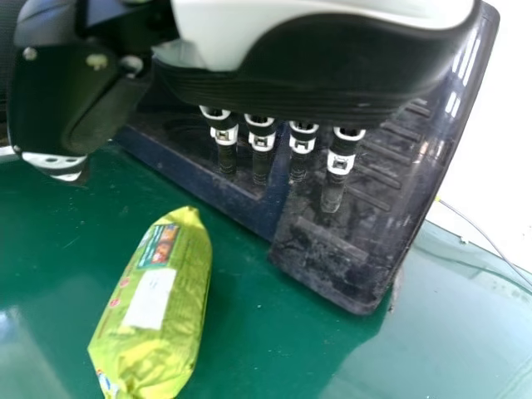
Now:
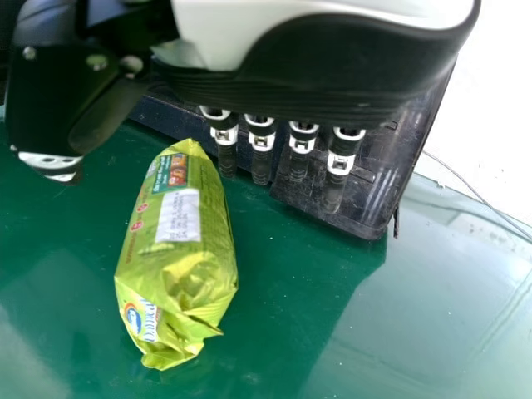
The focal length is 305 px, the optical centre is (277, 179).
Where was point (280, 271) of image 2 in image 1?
[258, 343]
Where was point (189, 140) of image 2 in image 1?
[187, 208]
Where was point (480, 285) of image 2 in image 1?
[477, 363]
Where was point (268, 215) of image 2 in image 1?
[263, 280]
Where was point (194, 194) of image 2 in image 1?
[169, 276]
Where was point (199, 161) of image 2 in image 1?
[190, 233]
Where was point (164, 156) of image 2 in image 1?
[158, 226]
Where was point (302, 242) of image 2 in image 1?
[289, 312]
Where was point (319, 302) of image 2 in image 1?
[288, 378]
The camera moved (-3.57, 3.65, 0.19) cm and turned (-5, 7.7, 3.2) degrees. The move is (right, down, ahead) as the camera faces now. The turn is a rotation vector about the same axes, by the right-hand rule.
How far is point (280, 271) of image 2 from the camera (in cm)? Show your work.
Same point in image 1: (258, 343)
Lens distortion: too large to triangulate
Estimated depth ≈ 19.6 cm
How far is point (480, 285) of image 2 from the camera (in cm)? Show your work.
Same point in image 1: (477, 363)
Lens distortion: too large to triangulate
Estimated depth ≈ 24.5 cm
